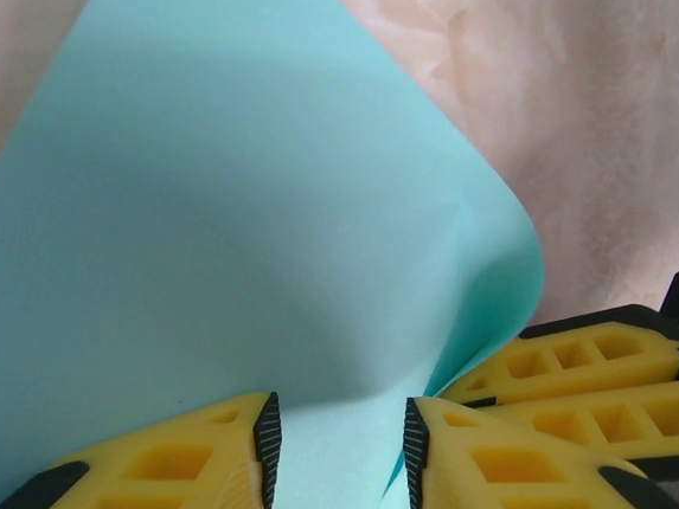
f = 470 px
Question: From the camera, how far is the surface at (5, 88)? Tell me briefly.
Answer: Somewhere near 60 millimeters.

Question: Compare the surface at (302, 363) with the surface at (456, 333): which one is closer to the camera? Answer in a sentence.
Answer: The surface at (302, 363) is closer to the camera.

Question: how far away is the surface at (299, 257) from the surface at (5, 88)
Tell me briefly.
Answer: approx 54 millimeters

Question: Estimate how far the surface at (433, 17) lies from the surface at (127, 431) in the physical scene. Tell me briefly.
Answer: Roughly 106 millimeters.

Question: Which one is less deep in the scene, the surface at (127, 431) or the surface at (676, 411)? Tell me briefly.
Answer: The surface at (127, 431), it seems.

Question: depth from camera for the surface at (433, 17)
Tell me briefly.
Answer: Close to 107 millimeters.

